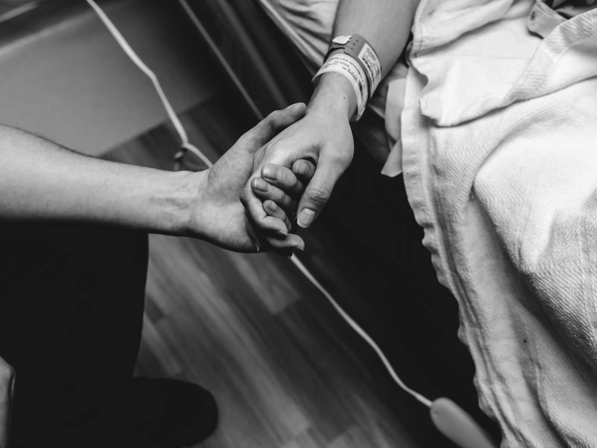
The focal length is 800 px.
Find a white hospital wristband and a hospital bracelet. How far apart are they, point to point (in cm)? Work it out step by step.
White hospital wristband: pixel (351, 75), depth ≈ 73.4 cm
Hospital bracelet: pixel (349, 69), depth ≈ 73.2 cm
Gap in the image plane ≈ 0.5 cm
Depth gap = 73.4 − 73.2 = 0.2 cm
Straight-line distance = √(gap in the image plane² + depth gap²) = √(0.5² + 0.2²) = 0.5 cm
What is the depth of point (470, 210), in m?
0.676
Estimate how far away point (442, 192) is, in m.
0.682
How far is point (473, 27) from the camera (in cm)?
72.9
